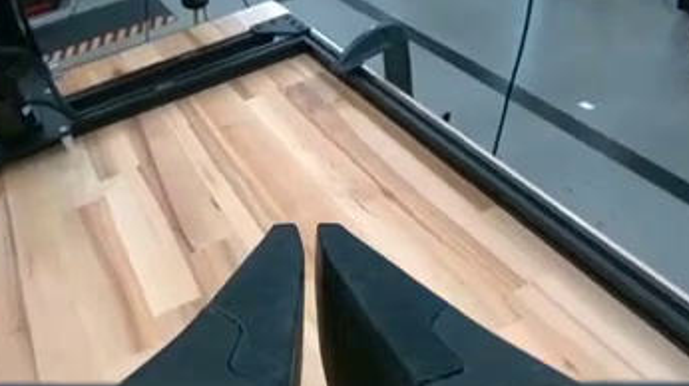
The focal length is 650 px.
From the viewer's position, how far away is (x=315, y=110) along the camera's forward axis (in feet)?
2.326

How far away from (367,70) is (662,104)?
173.8 centimetres

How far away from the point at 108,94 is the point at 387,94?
1.116ft

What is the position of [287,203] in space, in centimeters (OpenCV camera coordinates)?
(-5.4, 1.0, 59.4)

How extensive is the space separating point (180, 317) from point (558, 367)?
0.270 m

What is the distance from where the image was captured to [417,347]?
0.068 m

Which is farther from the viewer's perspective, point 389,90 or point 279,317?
point 389,90

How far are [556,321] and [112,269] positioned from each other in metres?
0.353

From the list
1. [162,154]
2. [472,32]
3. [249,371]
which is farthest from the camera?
[472,32]

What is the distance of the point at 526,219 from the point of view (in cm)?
55.1

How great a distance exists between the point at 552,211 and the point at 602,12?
2.428 meters

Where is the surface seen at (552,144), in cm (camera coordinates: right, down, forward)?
(62.4, -15.4, 206.6)

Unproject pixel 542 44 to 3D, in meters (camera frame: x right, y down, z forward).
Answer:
(0.744, -0.571, 2.542)

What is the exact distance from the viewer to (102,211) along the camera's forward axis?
0.605m

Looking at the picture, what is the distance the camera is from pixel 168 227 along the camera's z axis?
0.580m

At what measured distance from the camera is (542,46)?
8.297 ft

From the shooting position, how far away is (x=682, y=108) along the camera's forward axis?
2.139 m

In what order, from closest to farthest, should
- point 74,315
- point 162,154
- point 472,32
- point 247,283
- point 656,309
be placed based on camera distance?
1. point 247,283
2. point 656,309
3. point 74,315
4. point 162,154
5. point 472,32

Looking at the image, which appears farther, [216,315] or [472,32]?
[472,32]

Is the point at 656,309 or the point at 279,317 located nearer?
the point at 279,317

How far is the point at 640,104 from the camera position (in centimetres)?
217.8

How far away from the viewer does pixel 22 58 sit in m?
0.649

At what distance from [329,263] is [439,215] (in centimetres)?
48.2
